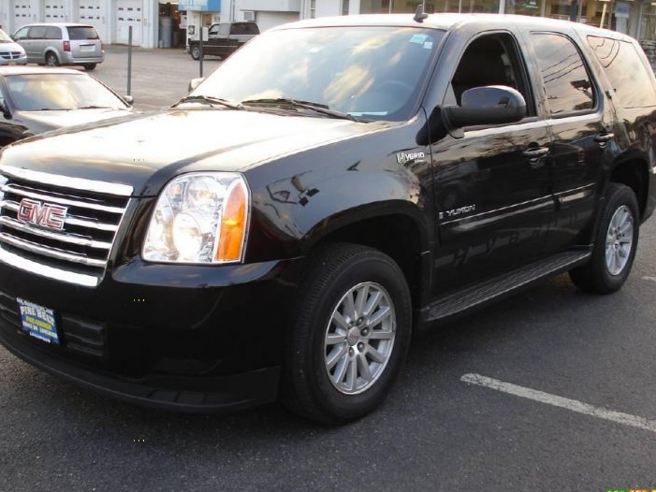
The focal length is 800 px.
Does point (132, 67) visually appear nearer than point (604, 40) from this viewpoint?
No

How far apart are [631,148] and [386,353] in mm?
2971

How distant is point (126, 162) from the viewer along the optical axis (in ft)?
11.0

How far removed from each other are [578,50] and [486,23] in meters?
1.15

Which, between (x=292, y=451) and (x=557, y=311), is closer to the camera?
(x=292, y=451)

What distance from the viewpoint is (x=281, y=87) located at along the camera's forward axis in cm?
456

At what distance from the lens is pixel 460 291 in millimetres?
4407

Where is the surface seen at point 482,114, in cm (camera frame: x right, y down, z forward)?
(78, -66, 403)

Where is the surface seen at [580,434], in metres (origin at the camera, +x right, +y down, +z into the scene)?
(1.18, 0.88, 3.71)

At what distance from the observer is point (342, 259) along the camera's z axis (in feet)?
11.5

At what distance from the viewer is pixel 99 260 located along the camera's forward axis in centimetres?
323

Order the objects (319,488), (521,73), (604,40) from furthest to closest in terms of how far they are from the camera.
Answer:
(604,40), (521,73), (319,488)

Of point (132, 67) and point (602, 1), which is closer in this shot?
point (132, 67)

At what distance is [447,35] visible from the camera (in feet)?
14.3

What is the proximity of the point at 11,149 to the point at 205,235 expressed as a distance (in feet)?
4.34

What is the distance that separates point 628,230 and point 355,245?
10.6 feet

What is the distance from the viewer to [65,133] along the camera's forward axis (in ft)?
13.0

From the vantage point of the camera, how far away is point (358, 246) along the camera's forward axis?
367 cm

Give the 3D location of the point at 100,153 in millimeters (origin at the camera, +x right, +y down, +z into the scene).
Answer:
(-994, -403, 3479)

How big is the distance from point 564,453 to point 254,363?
1.44 m

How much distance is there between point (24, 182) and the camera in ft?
11.7

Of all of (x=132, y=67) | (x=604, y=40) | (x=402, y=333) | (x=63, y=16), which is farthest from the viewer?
(x=63, y=16)

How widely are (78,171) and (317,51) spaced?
71.4 inches
